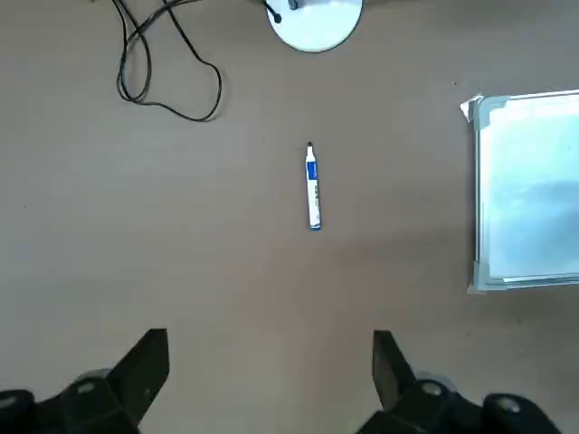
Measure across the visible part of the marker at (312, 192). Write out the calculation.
Real size ~ 13.6 cm
Endpoints: (309, 142), (315, 229)
Size in the image = sqrt((315 - 309)**2 + (229 - 142)**2) = 87 px
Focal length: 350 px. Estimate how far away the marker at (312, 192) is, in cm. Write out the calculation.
Depth = focal length * real size / size in the image = 350 * 13.6 / 87 = 54.7 cm
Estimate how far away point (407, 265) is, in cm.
56.6
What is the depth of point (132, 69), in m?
0.541
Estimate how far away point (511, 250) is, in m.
0.545
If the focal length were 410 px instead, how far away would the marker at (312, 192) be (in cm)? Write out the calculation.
Depth = focal length * real size / size in the image = 410 * 13.6 / 87 = 64.1 cm
